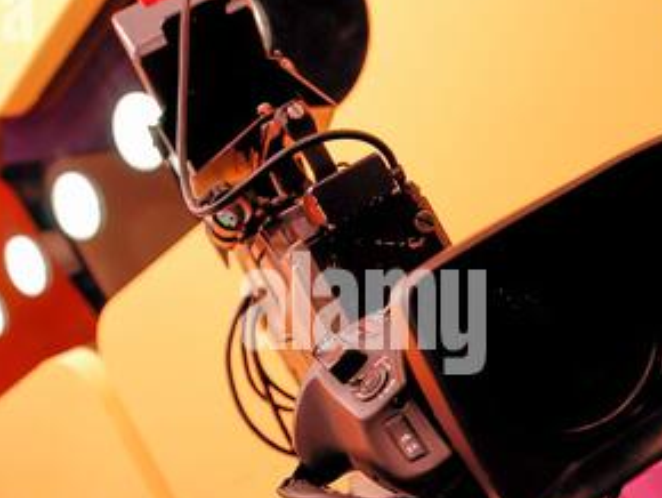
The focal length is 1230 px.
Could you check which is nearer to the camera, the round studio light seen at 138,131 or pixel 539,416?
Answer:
pixel 539,416
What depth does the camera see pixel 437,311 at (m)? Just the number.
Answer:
1.24
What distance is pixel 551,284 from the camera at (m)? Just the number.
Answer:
1.31
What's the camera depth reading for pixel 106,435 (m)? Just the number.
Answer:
2.63
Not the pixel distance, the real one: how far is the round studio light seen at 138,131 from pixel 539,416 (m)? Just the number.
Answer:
1.31
